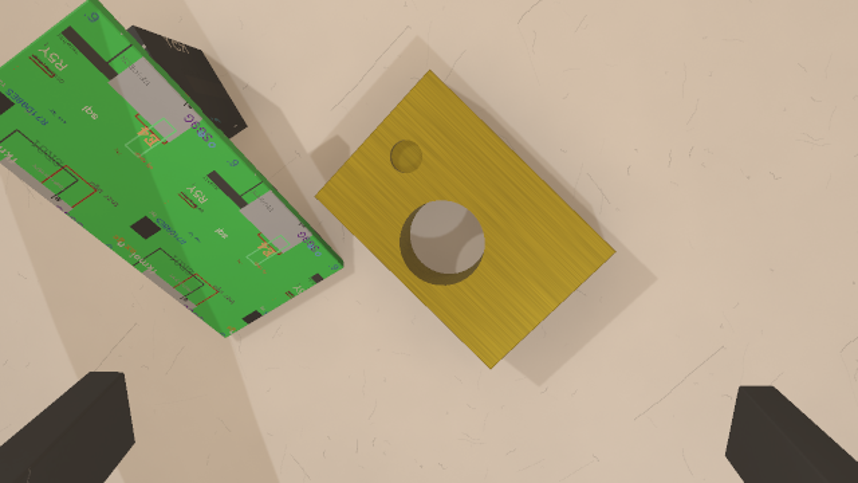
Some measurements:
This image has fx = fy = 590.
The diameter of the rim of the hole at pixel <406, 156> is 15 mm.
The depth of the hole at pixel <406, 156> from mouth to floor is 4 mm.
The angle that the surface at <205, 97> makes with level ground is 90 deg.
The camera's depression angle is 79 deg.
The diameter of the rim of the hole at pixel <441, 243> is 39 mm.
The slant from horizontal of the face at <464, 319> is 0 deg.
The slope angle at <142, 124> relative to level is 34 deg.
